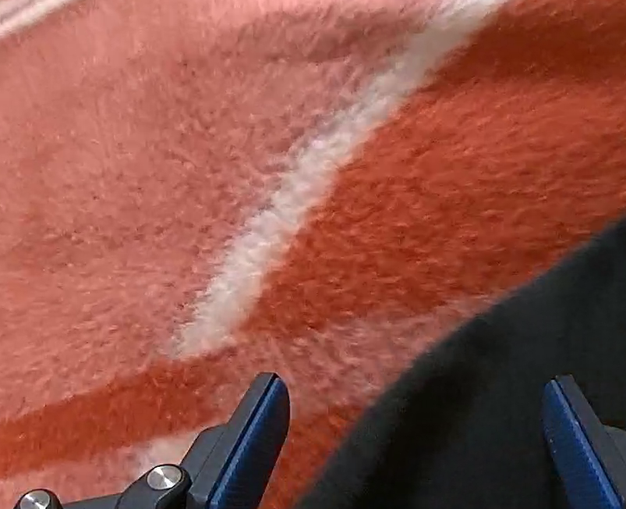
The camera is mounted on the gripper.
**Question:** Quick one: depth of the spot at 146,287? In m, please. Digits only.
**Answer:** 0.208

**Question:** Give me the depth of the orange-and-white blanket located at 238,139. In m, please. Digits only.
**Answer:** 0.220

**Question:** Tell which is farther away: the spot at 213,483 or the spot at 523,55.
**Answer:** spot at 523,55

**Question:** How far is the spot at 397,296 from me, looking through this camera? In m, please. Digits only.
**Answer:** 0.185

